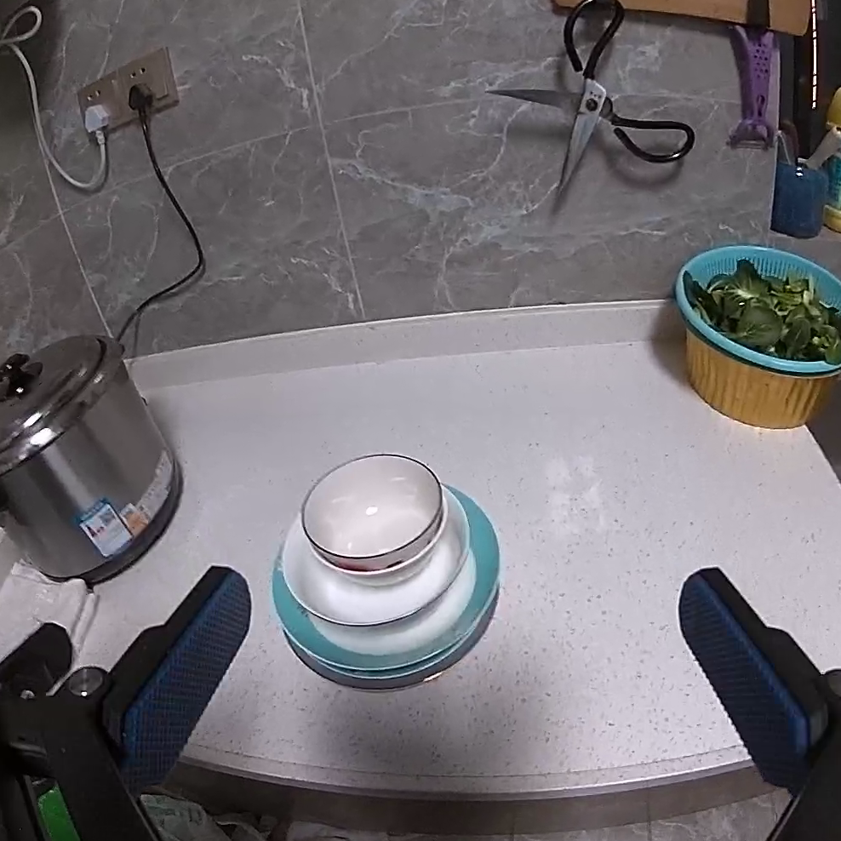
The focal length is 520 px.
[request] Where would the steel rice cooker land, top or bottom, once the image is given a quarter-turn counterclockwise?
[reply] bottom
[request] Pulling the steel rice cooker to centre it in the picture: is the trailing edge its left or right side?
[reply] left
